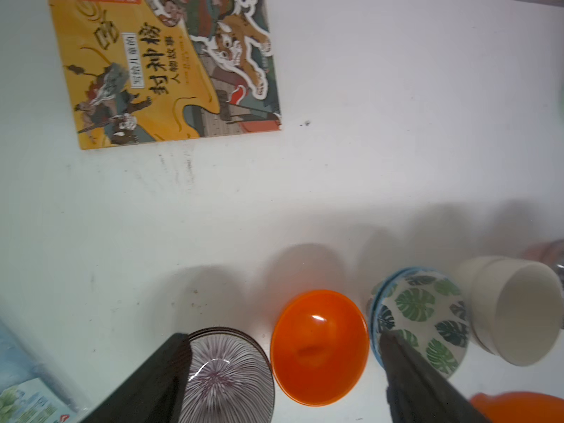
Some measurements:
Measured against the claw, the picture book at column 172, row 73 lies left.
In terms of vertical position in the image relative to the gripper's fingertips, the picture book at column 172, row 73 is further up.
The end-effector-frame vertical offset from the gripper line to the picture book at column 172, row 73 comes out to 9.5 cm up.
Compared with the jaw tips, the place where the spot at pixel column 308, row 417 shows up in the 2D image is lower.
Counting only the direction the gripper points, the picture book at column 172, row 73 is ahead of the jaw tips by 25.4 cm.
